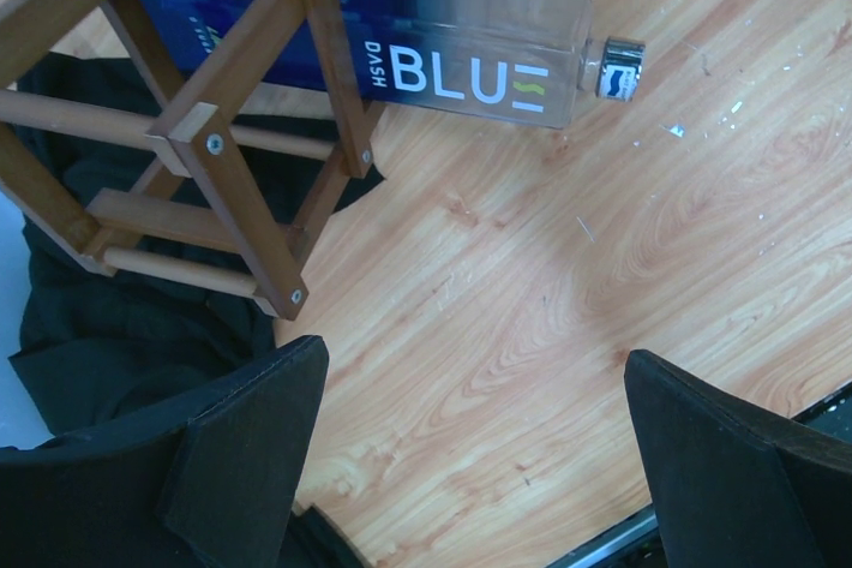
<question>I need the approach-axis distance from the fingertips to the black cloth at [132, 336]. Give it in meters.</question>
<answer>0.158 meters</answer>
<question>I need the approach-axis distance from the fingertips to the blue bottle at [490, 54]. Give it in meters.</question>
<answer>0.198 meters</answer>
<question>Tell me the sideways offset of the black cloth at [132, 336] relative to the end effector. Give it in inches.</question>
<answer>Left by 11.5 inches</answer>
